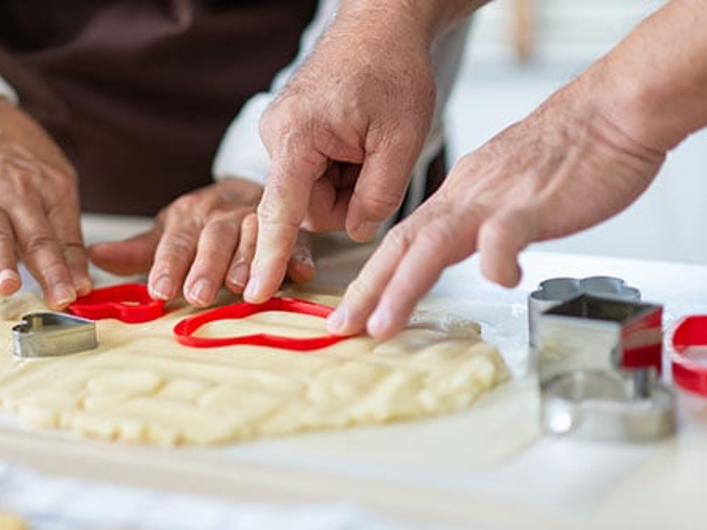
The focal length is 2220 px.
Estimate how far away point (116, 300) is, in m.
1.262
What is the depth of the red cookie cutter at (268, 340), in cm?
119.9
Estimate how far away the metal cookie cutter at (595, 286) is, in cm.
117.8
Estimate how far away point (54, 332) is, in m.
1.165
